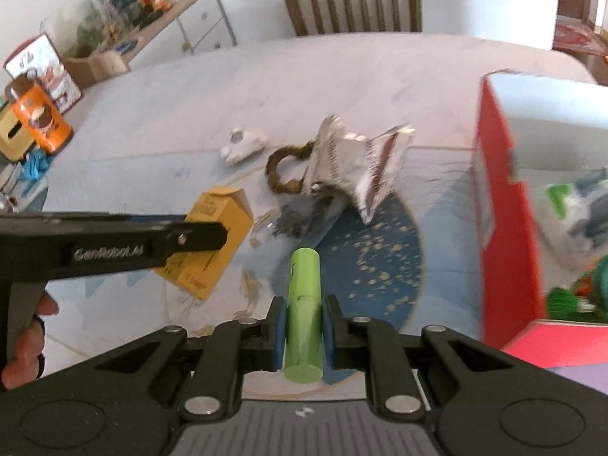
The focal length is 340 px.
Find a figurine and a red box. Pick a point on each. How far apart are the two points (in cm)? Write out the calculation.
Figurine: pixel (242, 142), depth: about 38.6 cm
Red box: pixel (508, 238), depth: about 19.2 cm
Gap in the image plane: about 22.7 cm
Depth gap = 38.6 - 19.2 = 19.4 cm
Total distance = sqrt(gap in the image plane^2 + depth gap^2) = sqrt(22.7^2 + 19.4^2) = 29.9 cm
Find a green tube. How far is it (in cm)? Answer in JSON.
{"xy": [302, 315], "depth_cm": 12.1}
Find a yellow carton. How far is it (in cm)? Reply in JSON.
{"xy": [207, 270], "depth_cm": 22.6}
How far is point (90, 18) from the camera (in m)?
0.810
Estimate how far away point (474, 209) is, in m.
0.292
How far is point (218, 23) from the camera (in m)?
1.123
